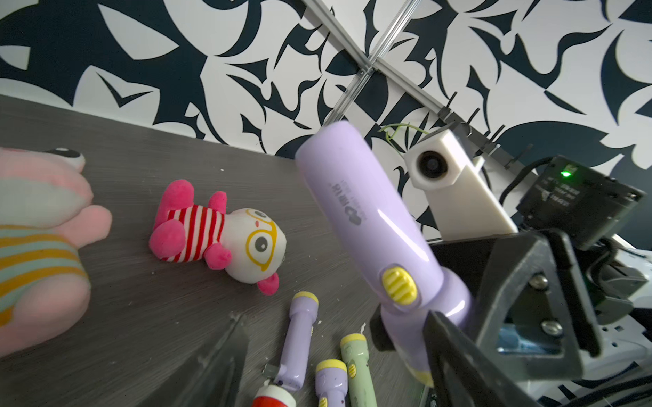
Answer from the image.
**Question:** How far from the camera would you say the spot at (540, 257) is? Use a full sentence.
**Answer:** Measured from the camera, the spot at (540, 257) is 11.8 cm away.

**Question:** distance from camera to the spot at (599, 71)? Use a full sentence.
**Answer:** Judging by eye, the spot at (599, 71) is 53.5 cm from the camera.

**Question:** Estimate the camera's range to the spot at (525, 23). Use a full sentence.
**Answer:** The spot at (525, 23) appears at a camera distance of 60.9 cm.

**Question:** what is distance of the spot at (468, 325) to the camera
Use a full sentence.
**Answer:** Judging by eye, the spot at (468, 325) is 9.6 cm from the camera.

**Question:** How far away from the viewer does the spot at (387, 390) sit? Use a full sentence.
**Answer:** From the viewpoint of this photo, the spot at (387, 390) is 41.8 cm away.

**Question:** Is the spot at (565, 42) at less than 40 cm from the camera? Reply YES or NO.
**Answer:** NO

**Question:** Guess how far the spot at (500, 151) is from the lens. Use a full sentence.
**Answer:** The spot at (500, 151) appears at a camera distance of 62.3 cm.

